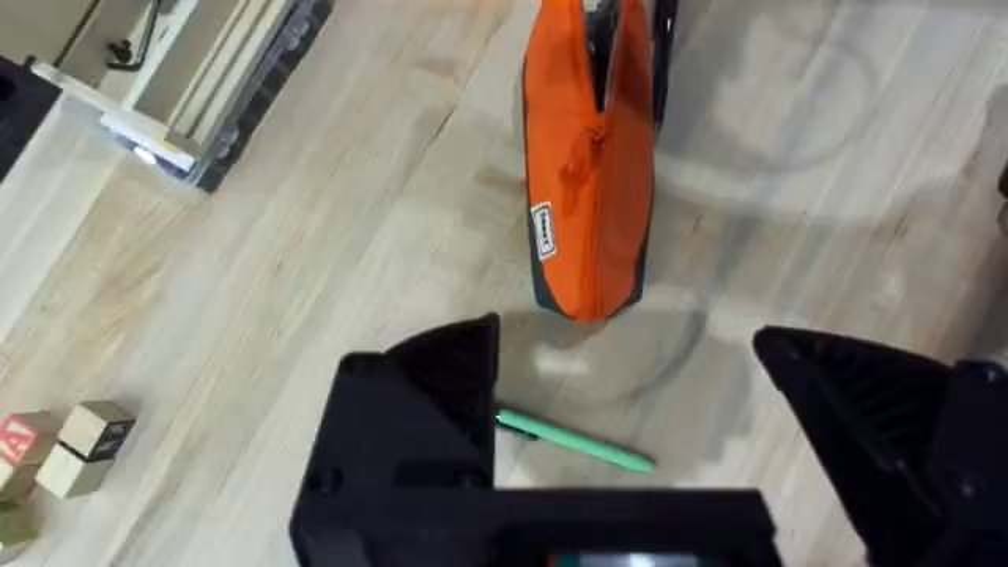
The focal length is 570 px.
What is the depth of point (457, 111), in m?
0.46
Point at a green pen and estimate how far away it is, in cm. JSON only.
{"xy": [520, 422], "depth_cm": 41.4}
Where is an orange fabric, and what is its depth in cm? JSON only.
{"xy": [589, 148], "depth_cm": 34.6}
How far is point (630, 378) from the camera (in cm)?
41.7
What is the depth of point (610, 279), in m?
0.37
